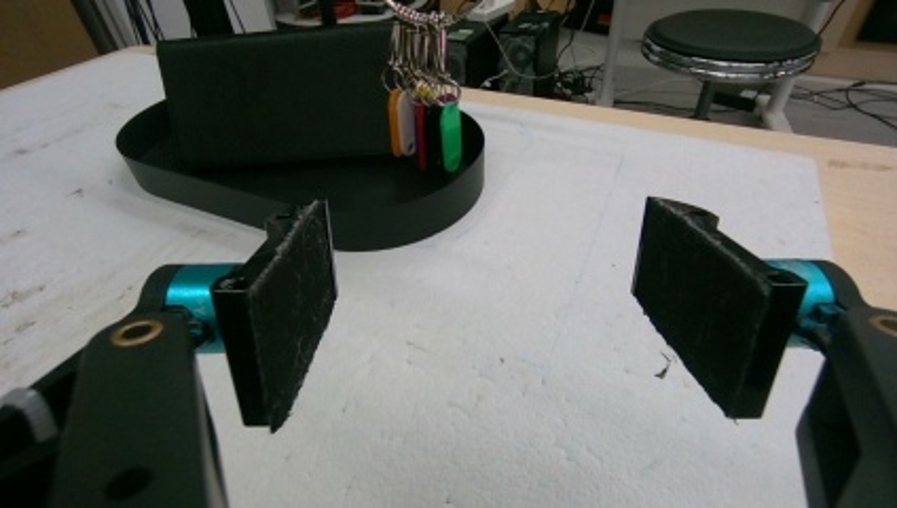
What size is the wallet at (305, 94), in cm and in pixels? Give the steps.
Actual size ≈ 16.2 cm
Edge pixels: (168, 107), (383, 88)
Apparent size = √((383 - 168)² + (107 - 88)²) = 216 px
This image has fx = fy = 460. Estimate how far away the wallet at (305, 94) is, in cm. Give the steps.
Distance from the camera = focal length × actual size / apparent size = 460 × 16.2 / 216 = 34.5 cm
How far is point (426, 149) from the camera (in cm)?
33.2
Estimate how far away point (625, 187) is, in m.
0.31
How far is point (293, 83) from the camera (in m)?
0.33
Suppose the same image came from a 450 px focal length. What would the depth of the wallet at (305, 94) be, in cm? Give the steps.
Distance from the camera = focal length × actual size / apparent size = 450 × 16.2 / 216 = 33.8 cm
